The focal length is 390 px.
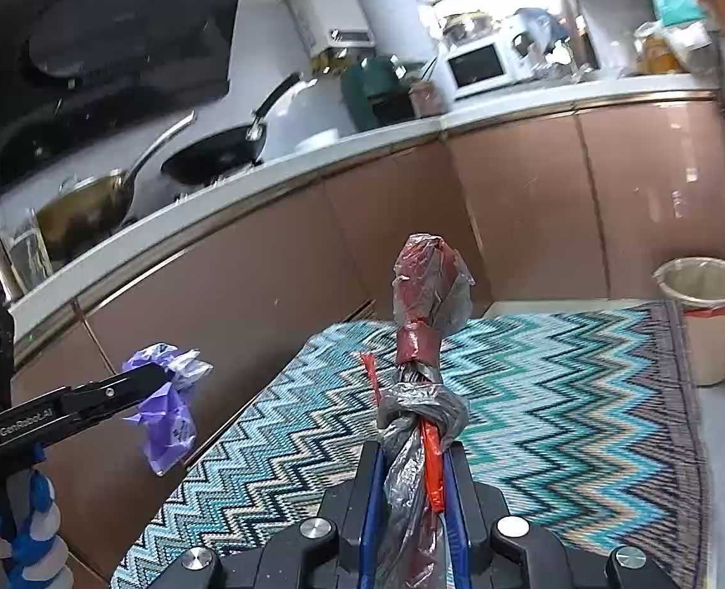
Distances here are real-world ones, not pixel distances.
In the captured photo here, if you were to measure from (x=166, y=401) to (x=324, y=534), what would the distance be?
0.18m

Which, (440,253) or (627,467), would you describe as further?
(627,467)

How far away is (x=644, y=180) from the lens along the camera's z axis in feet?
2.92

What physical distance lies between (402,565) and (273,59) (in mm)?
1771

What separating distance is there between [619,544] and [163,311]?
0.67 metres

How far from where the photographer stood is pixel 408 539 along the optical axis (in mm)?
97

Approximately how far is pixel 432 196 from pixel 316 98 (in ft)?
2.79

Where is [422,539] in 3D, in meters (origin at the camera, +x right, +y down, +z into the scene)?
(0.016, 0.071, 0.096)

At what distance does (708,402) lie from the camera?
67.9 cm

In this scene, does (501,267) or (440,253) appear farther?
(501,267)

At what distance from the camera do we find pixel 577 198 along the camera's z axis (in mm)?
1062

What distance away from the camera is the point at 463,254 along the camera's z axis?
51.01 inches

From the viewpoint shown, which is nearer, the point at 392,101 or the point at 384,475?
the point at 384,475

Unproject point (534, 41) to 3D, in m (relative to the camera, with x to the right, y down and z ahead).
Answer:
(0.567, -0.947, 1.093)

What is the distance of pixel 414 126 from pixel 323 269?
22.70 inches

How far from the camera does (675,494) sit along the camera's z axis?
0.618 ft

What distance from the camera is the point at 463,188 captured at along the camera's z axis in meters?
1.31

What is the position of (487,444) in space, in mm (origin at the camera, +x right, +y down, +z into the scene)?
(116, 140, 334)

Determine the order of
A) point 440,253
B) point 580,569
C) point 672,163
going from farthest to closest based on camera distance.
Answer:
point 672,163, point 440,253, point 580,569

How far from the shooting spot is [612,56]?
1133 mm

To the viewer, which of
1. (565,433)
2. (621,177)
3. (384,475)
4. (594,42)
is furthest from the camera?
(594,42)

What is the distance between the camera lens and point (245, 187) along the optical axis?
703 mm

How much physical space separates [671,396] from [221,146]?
1.06 meters
